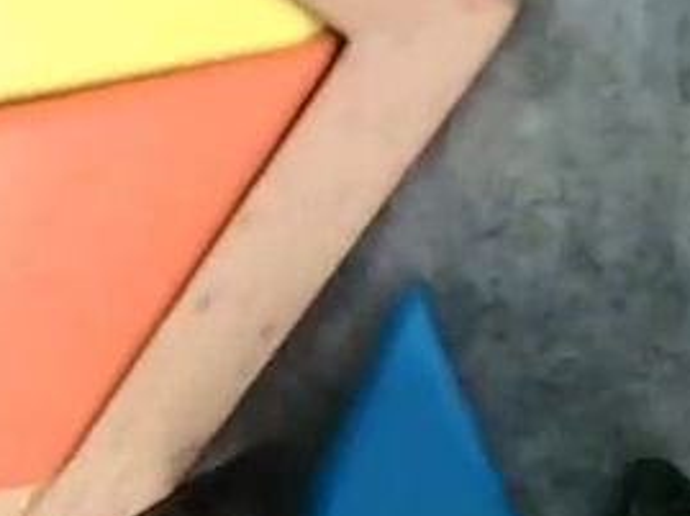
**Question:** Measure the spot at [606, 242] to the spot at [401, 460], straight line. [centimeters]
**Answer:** Roughly 2.8 centimeters.

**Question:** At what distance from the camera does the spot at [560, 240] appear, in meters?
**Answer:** Roughly 0.110 meters.

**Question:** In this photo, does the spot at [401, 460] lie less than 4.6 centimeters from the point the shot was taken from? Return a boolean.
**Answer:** False

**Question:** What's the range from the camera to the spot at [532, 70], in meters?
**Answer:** Roughly 0.104 meters.

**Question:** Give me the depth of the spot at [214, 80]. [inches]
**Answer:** Roughly 3.7 inches.

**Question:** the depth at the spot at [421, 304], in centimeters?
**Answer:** Roughly 10.4 centimeters.

